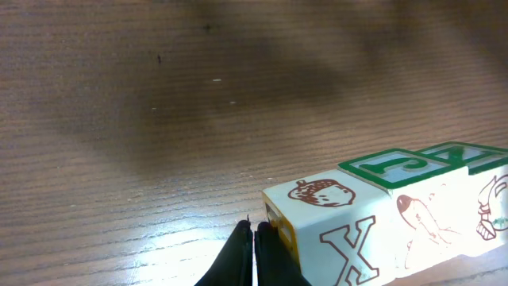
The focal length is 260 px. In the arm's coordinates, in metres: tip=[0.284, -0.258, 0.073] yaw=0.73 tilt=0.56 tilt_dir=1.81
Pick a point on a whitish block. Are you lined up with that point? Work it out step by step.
Whitish block: at (418, 178)
Spot straight below the gripper: (220, 197)
Gap right in the image ≈ 0.055 m
Gap up in the image ≈ 0.022 m
Image right, in the arm's axes = (cos(yaw), sin(yaw)) = (cos(0.73), sin(0.73)) = (0.745, 0.667)
Image up, in the arm's axes = (-sin(yaw), cos(yaw)) = (-0.667, 0.745)
Move = gap right × image right + gap up × image up = 0.055 × (0.745, 0.667) + 0.022 × (-0.667, 0.745) = (0.026, 0.053) m
Goal = tip + move = (0.284, -0.258) + (0.026, 0.053) = (0.310, -0.205) m
Length of the move = √(0.026² + 0.053²) = 0.059 m
Lined up (within 0.02 m)? 0.059 ≥ 0.02, so no
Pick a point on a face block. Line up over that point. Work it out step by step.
Face block: at (484, 198)
Spot straight below the gripper: (220, 197)
Gap right in the image ≈ 0.081 m
Gap up in the image ≈ 0.014 m
Image right, in the arm's axes = (cos(yaw), sin(yaw)) = (cos(0.73), sin(0.73)) = (0.745, 0.667)
Image up, in the arm's axes = (-sin(yaw), cos(yaw)) = (-0.667, 0.745)
Move = gap right × image right + gap up × image up = 0.081 × (0.745, 0.667) + 0.014 × (-0.667, 0.745) = (0.051, 0.064) m
Goal = tip + move = (0.284, -0.258) + (0.051, 0.064) = (0.335, -0.194) m
Length of the move = √(0.051² + 0.064²) = 0.082 m
Lined up already (within 0.02 m)? 0.082 ≥ 0.02, so no
